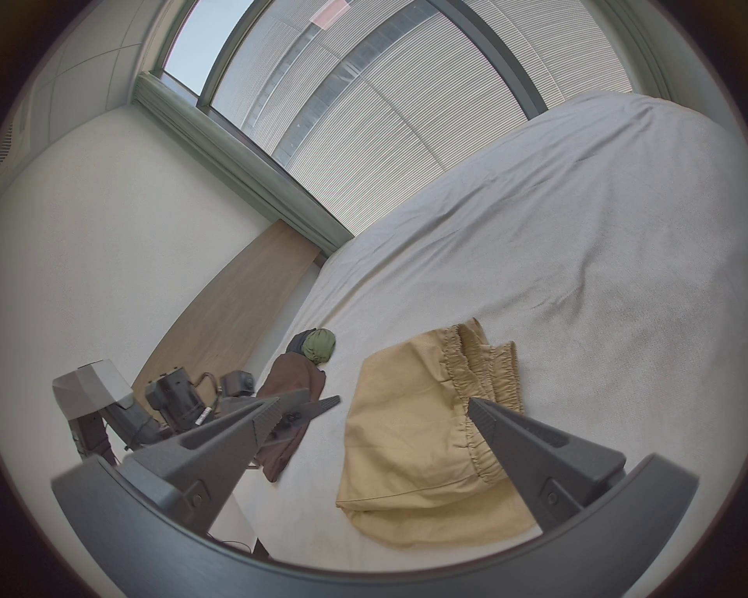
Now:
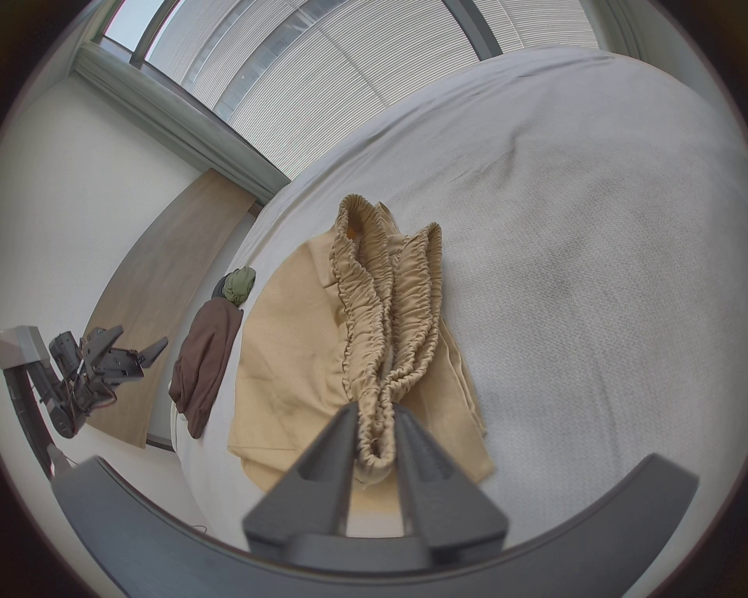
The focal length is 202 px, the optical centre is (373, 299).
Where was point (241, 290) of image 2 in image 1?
[323, 353]
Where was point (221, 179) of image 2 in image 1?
[289, 230]
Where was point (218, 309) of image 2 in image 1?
[299, 366]
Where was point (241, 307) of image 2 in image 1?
[322, 368]
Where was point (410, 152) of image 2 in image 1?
[489, 254]
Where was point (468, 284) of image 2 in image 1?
[542, 407]
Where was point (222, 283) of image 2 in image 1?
[301, 340]
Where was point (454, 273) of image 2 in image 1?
[534, 398]
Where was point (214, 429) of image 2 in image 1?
[298, 477]
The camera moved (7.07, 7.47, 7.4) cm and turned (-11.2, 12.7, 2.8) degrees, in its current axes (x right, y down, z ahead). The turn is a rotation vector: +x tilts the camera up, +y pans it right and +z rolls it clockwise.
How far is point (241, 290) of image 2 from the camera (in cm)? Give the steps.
In image 1: (323, 353)
Lens distortion: too large to triangulate
Estimated depth: about 43.1 cm
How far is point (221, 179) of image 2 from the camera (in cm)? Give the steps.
In image 1: (289, 230)
Lens distortion: too large to triangulate
Estimated depth: about 98.9 cm
